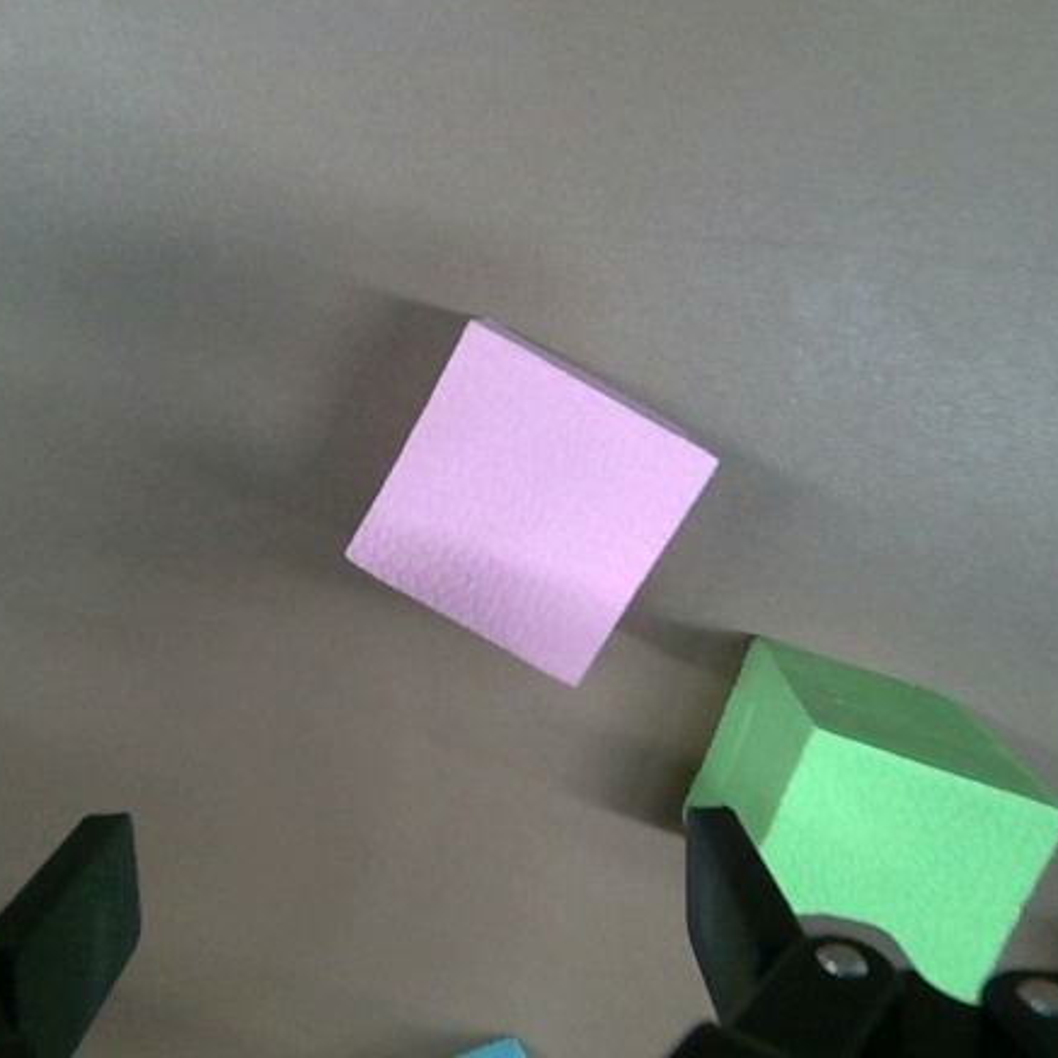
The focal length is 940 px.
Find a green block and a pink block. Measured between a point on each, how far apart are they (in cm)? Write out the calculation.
Green block: pixel (892, 817), depth ~ 21.1 cm
Pink block: pixel (536, 495), depth ~ 20.1 cm
Offset across the image ~ 11.0 cm
Depth offset = 21.1 - 20.1 = 1.0 cm
Total distance = sqrt(offset across the image**2 + depth offset**2) = sqrt(11.0**2 + 1.0**2) = 11.0 cm
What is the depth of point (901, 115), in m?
0.24
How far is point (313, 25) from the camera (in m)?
0.25
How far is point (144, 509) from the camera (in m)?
0.28
